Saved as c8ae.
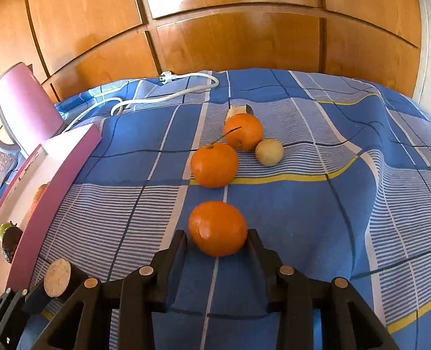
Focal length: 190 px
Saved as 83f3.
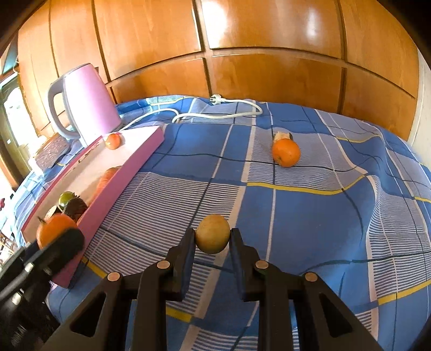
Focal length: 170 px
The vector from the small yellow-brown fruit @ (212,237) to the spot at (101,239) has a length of 138 mm.
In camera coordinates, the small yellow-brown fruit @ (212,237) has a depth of 109 mm.
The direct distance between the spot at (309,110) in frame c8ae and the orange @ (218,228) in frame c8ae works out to 217 mm.
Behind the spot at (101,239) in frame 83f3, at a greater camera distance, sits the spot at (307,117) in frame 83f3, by 151 mm.
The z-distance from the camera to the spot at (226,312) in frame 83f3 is 96 mm.
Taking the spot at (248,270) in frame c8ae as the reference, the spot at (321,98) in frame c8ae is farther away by 150 mm.
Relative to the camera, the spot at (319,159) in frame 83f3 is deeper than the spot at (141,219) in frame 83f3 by 38 mm.
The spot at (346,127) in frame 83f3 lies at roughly 276 mm from the camera.
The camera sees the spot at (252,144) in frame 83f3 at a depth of 257 mm.
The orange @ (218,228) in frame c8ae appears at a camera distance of 103 mm.
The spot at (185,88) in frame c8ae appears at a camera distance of 318 mm.
